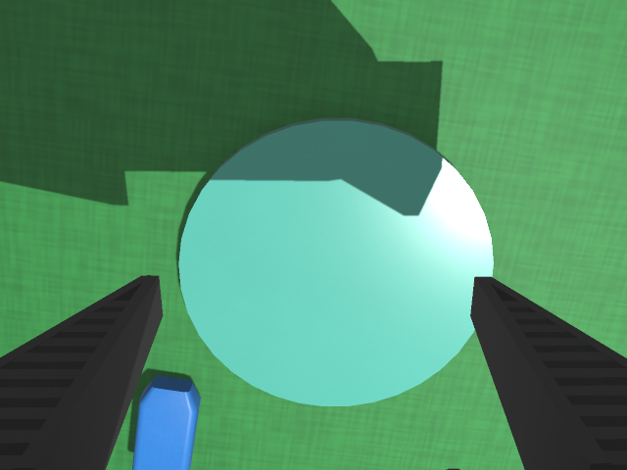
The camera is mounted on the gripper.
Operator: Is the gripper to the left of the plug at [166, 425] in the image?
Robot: No
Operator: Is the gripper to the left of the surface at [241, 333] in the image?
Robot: No
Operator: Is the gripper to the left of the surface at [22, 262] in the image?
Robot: No
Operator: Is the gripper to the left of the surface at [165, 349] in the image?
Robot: No
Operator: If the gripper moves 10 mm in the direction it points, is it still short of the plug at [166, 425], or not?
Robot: Yes
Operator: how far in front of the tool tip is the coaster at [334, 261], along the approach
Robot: 0.040 m forward.
